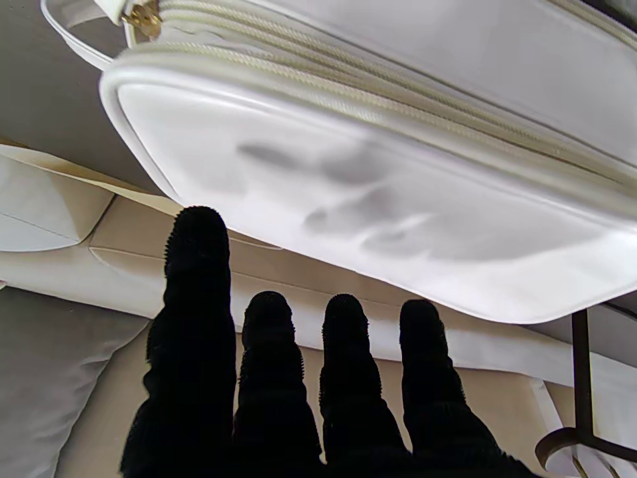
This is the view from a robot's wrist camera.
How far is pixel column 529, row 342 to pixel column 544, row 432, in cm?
13.2 centimetres
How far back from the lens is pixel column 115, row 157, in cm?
34.7 centimetres
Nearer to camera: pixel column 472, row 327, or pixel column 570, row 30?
Pixel column 570, row 30
